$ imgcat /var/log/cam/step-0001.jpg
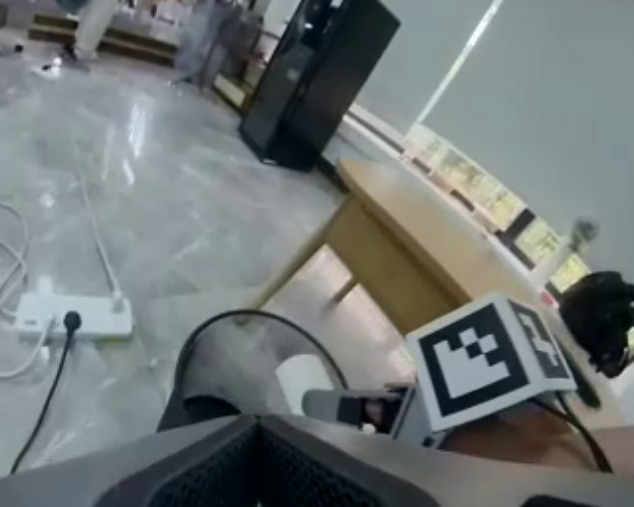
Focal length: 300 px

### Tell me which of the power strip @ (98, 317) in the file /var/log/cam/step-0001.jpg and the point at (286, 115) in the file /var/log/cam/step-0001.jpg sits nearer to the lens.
It looks like the power strip @ (98, 317) in the file /var/log/cam/step-0001.jpg is nearer.

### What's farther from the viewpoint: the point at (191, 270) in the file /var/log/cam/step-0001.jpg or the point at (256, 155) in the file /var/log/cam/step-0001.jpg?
The point at (256, 155) in the file /var/log/cam/step-0001.jpg is the farther one.

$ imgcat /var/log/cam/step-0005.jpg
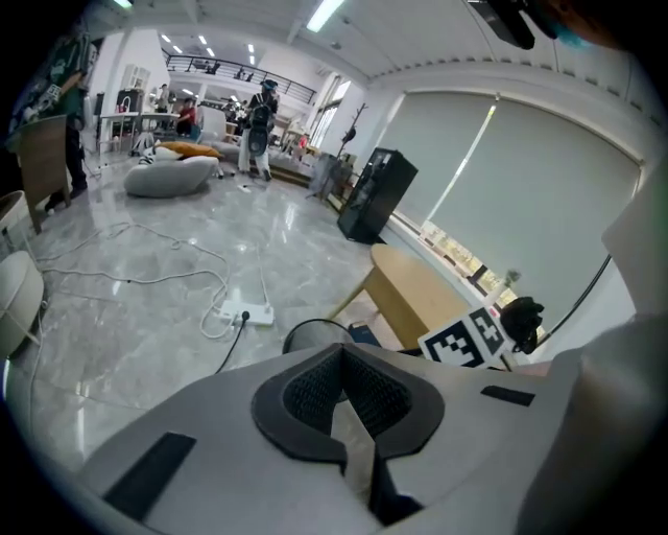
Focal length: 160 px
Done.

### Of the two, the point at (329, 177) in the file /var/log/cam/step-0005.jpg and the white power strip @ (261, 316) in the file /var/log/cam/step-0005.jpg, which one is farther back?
The point at (329, 177) in the file /var/log/cam/step-0005.jpg, by depth.

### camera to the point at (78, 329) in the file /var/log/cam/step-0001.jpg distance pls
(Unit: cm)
41.6 centimeters or so.

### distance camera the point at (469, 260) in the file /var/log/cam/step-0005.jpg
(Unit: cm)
Its depth is about 139.8 centimeters.

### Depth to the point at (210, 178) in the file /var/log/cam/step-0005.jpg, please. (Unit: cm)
150.7 centimeters.

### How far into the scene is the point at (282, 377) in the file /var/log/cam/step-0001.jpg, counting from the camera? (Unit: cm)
29.5 centimeters, roughly.

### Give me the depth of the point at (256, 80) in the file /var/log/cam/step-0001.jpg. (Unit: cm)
About 233.3 centimeters from the camera.

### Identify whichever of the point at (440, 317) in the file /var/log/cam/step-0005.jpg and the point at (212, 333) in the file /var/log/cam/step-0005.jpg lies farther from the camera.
The point at (212, 333) in the file /var/log/cam/step-0005.jpg is more distant.

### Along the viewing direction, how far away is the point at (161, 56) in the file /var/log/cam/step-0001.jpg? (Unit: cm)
About 241.3 centimeters.

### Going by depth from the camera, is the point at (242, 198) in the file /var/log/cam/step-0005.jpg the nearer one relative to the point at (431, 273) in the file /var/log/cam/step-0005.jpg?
No

